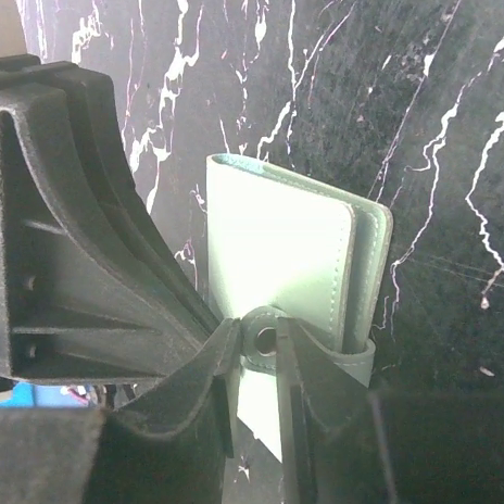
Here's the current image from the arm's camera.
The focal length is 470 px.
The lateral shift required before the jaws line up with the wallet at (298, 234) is 1.2 centimetres right.
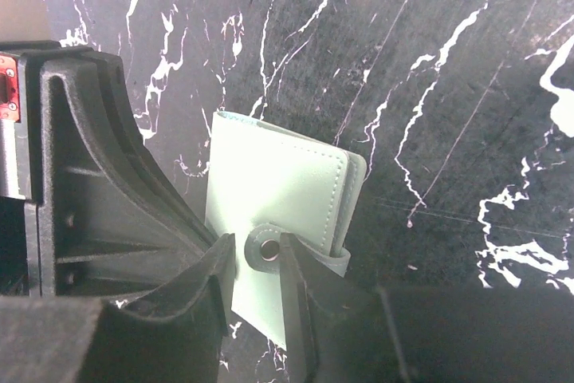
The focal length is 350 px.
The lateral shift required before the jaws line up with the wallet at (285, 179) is 1.2 centimetres right.
